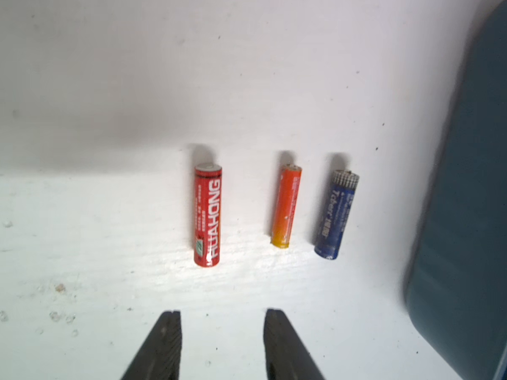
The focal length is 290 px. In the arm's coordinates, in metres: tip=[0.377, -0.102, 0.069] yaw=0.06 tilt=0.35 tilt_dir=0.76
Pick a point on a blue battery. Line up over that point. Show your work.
Blue battery: at (336, 213)
Where the gripper would land: (198, 244)
Error right in the image ≈ 0.077 m
Error up in the image ≈ 0.009 m
Image right, in the arm's axes = (cos(yaw), sin(yaw)) = (cos(0.06), sin(0.06)) = (0.998, 0.060)
Image up, in the arm's axes = (-sin(yaw), cos(yaw)) = (-0.060, 0.998)
Move = error right * image right + error up * image up = 0.077 * (0.998, 0.060) + 0.009 * (-0.060, 0.998) = (0.076, 0.014) m
Goal = tip + move = (0.377, -0.102) + (0.076, 0.014) = (0.453, -0.088) m
Length of the move = sqrt(0.076^2 + 0.014^2) = 0.077 m
Already lined up (within 0.02 m)? 0.077 >= 0.02, so no
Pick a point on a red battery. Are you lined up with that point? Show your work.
Red battery: at (207, 215)
Where the gripper would land: (198, 244)
Error right in the image ≈ 0.005 m
Error up in the image ≈ 0.016 m
Image right, in the arm's axes = (cos(yaw), sin(yaw)) = (cos(0.06), sin(0.06)) = (0.998, 0.060)
Image up, in the arm's axes = (-sin(yaw), cos(yaw)) = (-0.060, 0.998)
Move = error right * image right + error up * image up = 0.005 * (0.998, 0.060) + 0.016 * (-0.060, 0.998) = (0.004, 0.016) m
Goal = tip + move = (0.377, -0.102) + (0.004, 0.016) = (0.381, -0.086) m
Length of the move = sqrt(0.004^2 + 0.016^2) = 0.016 m
Lined up (within 0.02 m)? 0.016 < 0.02, so yes
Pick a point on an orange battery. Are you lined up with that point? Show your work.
Orange battery: at (285, 206)
Where the gripper would land: (198, 244)
Error right in the image ≈ 0.047 m
Error up in the image ≈ 0.015 m
Image right, in the arm's axes = (cos(yaw), sin(yaw)) = (cos(0.06), sin(0.06)) = (0.998, 0.060)
Image up, in the arm's axes = (-sin(yaw), cos(yaw)) = (-0.060, 0.998)
Move = error right * image right + error up * image up = 0.047 * (0.998, 0.060) + 0.015 * (-0.060, 0.998) = (0.046, 0.018) m
Goal = tip + move = (0.377, -0.102) + (0.046, 0.018) = (0.423, -0.084) m
Length of the move = sqrt(0.046^2 + 0.018^2) = 0.049 m
Lined up (within 0.02 m)? 0.049 >= 0.02, so no
